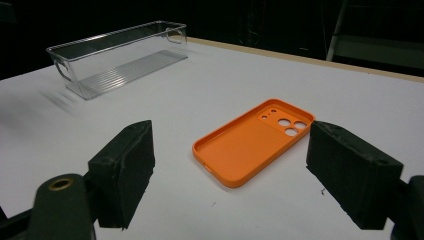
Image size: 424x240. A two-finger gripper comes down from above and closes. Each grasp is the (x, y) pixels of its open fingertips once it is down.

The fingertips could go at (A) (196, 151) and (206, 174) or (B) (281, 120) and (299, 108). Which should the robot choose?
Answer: B

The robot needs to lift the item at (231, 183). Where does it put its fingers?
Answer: [[256, 153], [267, 184]]

